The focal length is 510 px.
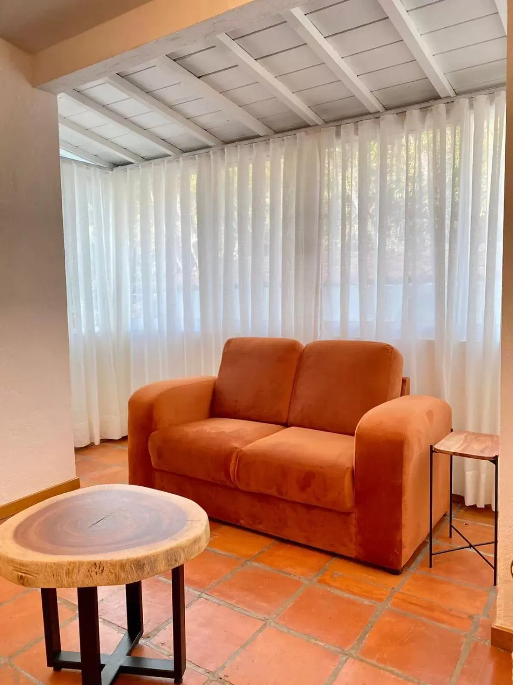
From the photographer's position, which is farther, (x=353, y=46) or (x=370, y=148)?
(x=370, y=148)

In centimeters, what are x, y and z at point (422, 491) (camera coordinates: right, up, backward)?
(74, -66, -224)

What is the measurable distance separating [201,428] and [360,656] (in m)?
1.38

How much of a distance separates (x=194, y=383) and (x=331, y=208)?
1.37 meters

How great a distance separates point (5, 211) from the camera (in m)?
2.61

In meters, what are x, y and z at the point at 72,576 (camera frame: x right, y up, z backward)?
(-0.45, -0.57, -1.23)

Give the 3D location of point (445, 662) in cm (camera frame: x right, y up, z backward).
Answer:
(60, -102, -162)

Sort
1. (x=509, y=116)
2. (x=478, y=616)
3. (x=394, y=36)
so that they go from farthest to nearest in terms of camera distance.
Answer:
(x=394, y=36) > (x=478, y=616) > (x=509, y=116)

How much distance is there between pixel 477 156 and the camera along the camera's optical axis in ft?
8.66

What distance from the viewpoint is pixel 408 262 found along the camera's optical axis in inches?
113

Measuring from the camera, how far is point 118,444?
163 inches

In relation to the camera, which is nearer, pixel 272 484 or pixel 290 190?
pixel 272 484

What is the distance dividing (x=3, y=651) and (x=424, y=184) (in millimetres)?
2849

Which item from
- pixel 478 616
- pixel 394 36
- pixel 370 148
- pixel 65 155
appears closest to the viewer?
pixel 478 616

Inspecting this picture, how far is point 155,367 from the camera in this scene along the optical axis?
406 centimetres

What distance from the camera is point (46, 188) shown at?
9.21 feet

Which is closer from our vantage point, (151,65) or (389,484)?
(389,484)

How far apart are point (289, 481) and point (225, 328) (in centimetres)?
158

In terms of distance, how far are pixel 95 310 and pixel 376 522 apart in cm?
285

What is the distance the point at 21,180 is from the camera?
8.78 ft

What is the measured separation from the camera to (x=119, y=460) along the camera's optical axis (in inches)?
146

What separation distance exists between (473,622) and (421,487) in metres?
0.56

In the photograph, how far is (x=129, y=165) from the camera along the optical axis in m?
4.03
